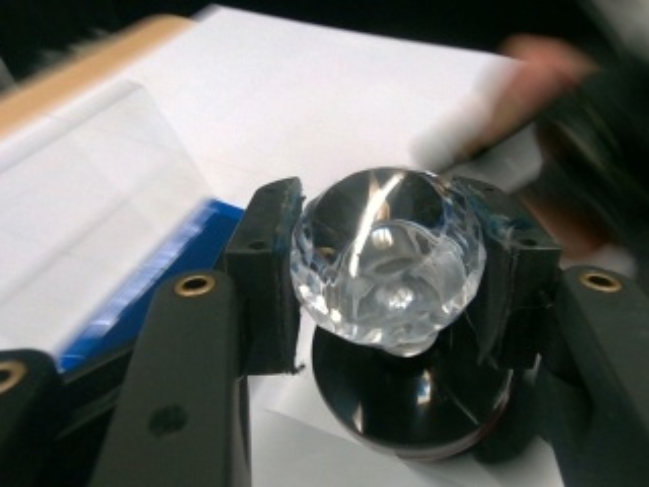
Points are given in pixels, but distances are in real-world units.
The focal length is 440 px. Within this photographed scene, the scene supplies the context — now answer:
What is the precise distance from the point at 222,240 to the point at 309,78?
246mm

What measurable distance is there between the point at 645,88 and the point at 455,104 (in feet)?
1.042

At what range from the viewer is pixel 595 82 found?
0.123m

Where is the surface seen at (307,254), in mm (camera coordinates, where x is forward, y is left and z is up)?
(91, 3, -2)

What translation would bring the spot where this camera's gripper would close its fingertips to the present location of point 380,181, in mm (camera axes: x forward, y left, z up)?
(-11, 0, 9)

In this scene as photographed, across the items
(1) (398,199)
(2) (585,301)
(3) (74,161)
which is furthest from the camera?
(3) (74,161)

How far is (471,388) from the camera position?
9.6cm

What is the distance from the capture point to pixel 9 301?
10.68 inches

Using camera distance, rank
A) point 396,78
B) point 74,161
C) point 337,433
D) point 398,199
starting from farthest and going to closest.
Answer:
point 396,78 → point 74,161 → point 337,433 → point 398,199

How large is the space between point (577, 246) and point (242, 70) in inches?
15.76

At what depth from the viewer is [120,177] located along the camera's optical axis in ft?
0.879

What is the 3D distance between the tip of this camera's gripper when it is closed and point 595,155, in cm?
8.1

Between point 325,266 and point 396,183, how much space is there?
24 millimetres

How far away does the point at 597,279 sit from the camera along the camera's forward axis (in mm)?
75

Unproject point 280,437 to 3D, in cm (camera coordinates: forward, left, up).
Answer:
(20.9, 2.0, -9.2)

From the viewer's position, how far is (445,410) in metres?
0.097

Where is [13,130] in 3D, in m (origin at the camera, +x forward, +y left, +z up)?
(0.420, 0.284, 0.103)

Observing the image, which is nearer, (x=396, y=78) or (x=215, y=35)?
(x=396, y=78)

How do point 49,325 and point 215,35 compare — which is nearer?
point 49,325

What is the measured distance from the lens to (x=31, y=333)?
0.838 ft

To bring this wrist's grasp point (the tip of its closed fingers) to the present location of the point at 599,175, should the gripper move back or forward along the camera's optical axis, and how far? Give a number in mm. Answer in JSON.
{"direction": "forward", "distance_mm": 27}

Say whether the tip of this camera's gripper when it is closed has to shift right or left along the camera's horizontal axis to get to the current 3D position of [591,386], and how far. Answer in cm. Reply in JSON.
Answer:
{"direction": "right", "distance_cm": 2.7}

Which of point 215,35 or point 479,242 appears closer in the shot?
point 479,242

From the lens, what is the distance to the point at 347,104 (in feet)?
1.362

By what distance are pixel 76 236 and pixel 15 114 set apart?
0.224 meters

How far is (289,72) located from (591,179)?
381mm

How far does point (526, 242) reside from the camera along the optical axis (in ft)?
0.263
